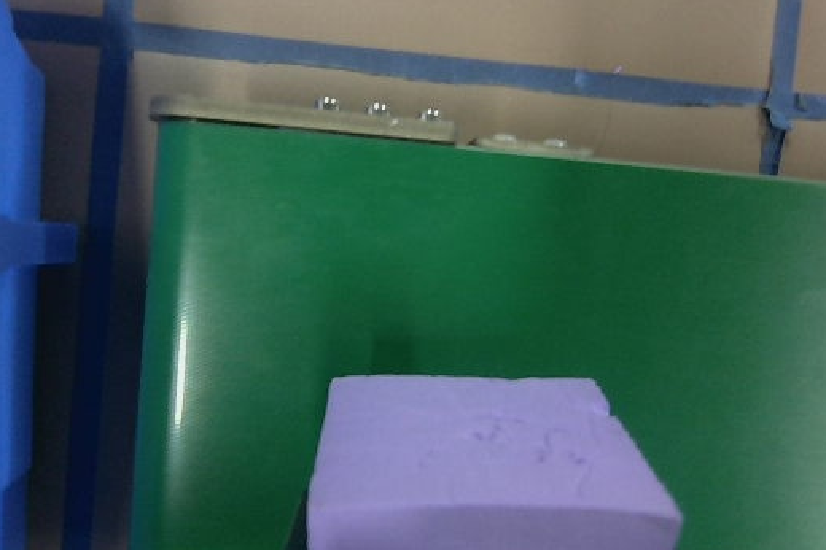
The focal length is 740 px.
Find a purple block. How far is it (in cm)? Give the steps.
Pixel: (486, 509)
Edges: (309, 510), (677, 510)
Size in pixels = 677 - 309 = 368 px
True size ≈ 6.1 cm
Depth = focal length × true size / size in pixels = 740 × 6.1 / 368 = 12.3 cm
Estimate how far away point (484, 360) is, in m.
0.20
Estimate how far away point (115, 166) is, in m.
0.25
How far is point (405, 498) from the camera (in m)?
0.12
